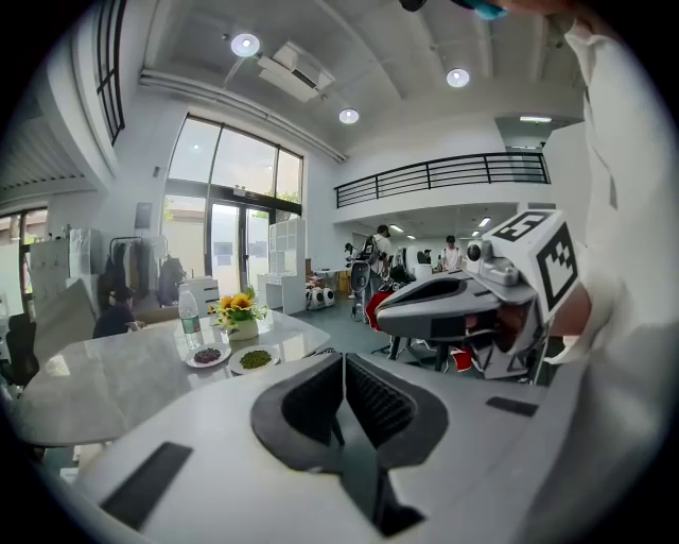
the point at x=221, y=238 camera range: 3.05 metres
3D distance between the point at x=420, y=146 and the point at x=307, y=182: 3.53 metres
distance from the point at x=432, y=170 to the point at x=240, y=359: 5.08 metres
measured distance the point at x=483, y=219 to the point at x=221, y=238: 7.24 metres
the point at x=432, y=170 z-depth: 3.51 metres
